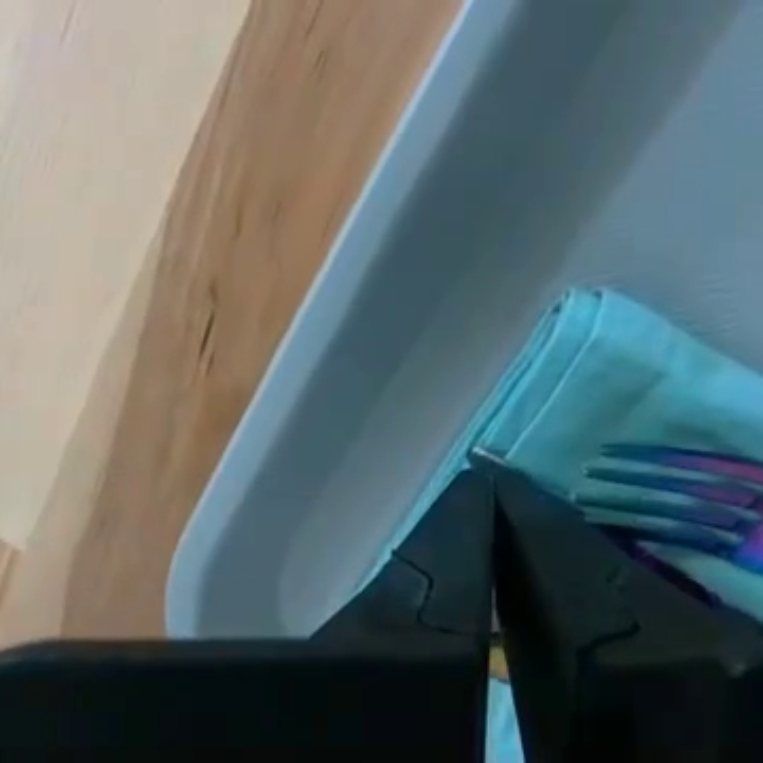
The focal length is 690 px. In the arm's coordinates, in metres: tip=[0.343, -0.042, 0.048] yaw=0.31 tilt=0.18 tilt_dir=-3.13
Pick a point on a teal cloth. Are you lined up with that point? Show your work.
Teal cloth: pixel (611, 378)
Where the gripper would land: (512, 437)
Offset right in the image ~ 0.018 m
Offset up in the image ~ 0.014 m
Image right, in the arm's axes = (cos(yaw), sin(yaw)) = (cos(0.31), sin(0.31)) = (0.952, 0.305)
Image up, in the arm's axes = (-sin(yaw), cos(yaw)) = (-0.305, 0.952)
Move = offset right * image right + offset up * image up = 0.018 * (0.952, 0.305) + 0.014 * (-0.305, 0.952) = (0.013, 0.019) m
Target = tip + move = (0.343, -0.042) + (0.013, 0.019) = (0.356, -0.023) m
Distance to move = sqrt(0.013**2 + 0.019**2) = 0.023 m
Lined up (within 0.02 m)? 0.023 >= 0.02, so no
